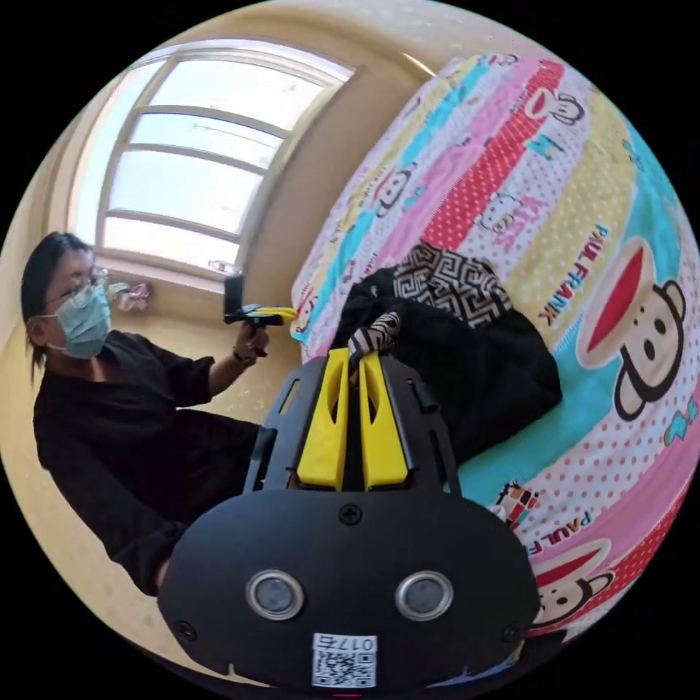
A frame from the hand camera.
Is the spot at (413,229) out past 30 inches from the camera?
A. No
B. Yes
A.
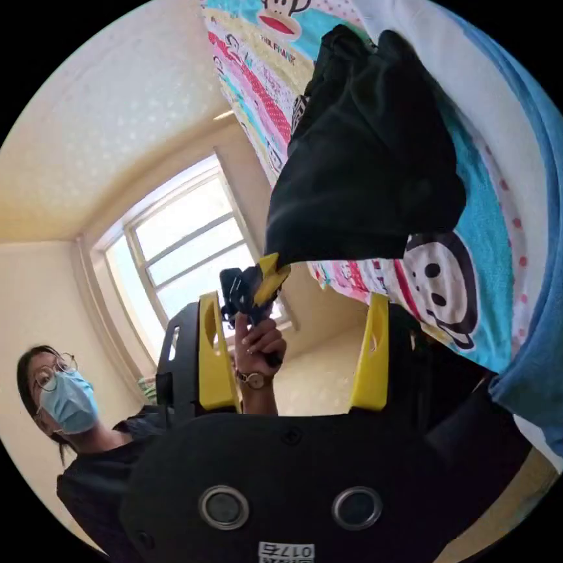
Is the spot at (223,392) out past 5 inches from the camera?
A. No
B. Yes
A.
